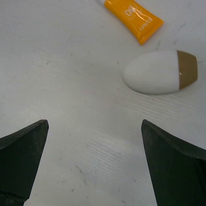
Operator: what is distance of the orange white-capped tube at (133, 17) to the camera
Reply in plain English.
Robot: In camera coordinates, the orange white-capped tube at (133, 17) has a depth of 25 cm.
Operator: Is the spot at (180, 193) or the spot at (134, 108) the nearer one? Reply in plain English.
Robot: Looking at the spot at (180, 193) and the spot at (134, 108), the camera sits closer to the spot at (180, 193).
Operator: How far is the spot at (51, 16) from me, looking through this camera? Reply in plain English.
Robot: The distance between the lens and the spot at (51, 16) is 30 cm.
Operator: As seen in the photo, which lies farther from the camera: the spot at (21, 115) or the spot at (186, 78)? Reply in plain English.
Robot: In this photo, of the spot at (21, 115) and the spot at (186, 78), the more distant one is the spot at (21, 115).
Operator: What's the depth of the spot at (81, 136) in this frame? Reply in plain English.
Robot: Looking through the camera, the spot at (81, 136) is about 27 cm away.
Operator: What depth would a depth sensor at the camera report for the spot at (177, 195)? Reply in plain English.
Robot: As far as I can tell, the spot at (177, 195) is 8 cm from the camera.
